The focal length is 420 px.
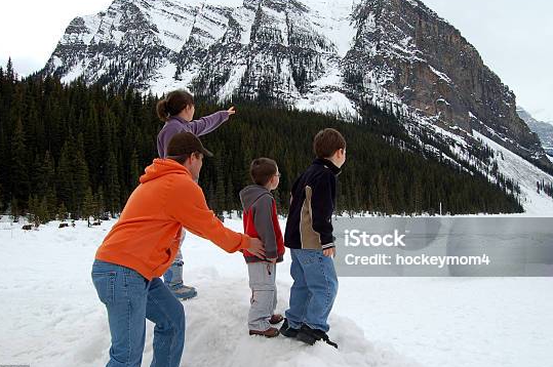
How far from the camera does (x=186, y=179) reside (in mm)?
3089

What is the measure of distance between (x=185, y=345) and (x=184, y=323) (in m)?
0.96

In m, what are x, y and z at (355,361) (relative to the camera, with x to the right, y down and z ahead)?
(0.74, 1.66, 3.91)

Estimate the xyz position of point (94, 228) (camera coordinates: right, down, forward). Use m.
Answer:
(-8.34, 2.05, 19.08)

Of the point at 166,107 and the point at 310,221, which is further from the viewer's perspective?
the point at 166,107

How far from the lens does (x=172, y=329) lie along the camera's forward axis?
355cm

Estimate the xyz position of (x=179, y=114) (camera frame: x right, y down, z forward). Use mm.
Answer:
(-1120, -796, 4758)

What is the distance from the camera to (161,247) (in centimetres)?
308

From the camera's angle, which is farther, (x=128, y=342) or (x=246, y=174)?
(x=246, y=174)

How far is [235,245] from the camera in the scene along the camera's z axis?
3.35 meters

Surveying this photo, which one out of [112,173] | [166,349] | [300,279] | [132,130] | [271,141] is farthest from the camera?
[271,141]

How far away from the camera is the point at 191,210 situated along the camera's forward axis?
308 centimetres

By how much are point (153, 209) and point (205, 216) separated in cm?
38

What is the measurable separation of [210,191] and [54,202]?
18.5 metres

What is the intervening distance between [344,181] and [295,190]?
219 ft

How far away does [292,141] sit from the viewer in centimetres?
7566

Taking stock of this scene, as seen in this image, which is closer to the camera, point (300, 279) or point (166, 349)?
point (166, 349)

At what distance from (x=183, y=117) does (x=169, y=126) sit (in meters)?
0.21

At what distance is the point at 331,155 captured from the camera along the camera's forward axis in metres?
3.99

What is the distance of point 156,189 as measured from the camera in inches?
120

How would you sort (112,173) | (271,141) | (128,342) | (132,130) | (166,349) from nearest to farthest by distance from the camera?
(128,342) → (166,349) → (112,173) → (132,130) → (271,141)

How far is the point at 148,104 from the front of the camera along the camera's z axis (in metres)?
57.2

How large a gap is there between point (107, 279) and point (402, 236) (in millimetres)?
17543
